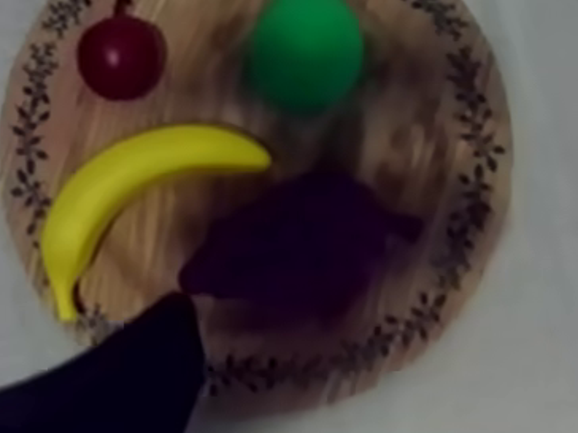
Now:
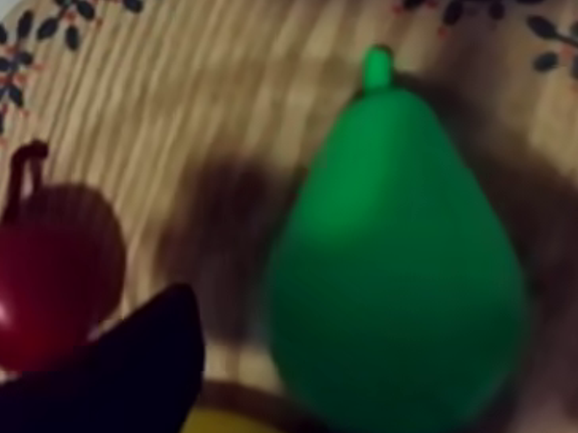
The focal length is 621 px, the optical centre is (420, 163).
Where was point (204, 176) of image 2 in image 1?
[214, 16]
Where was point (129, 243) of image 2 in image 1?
[170, 49]
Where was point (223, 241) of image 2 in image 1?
[220, 47]
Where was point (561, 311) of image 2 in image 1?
[384, 84]
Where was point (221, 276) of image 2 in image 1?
[217, 64]
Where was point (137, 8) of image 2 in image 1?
out of view
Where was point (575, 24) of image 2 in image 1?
out of view
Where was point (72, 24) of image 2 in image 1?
out of view
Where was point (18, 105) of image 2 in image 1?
out of view
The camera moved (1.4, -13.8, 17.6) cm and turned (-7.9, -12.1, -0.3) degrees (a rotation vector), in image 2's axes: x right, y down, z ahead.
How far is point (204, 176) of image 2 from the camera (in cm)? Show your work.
Same point in image 1: (214, 16)
Lens distortion: too large to triangulate
Depth by eye ≈ 16.8 cm
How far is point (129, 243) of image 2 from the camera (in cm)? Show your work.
Same point in image 1: (170, 49)
Lens distortion: too large to triangulate
Depth by eye ≈ 16.9 cm
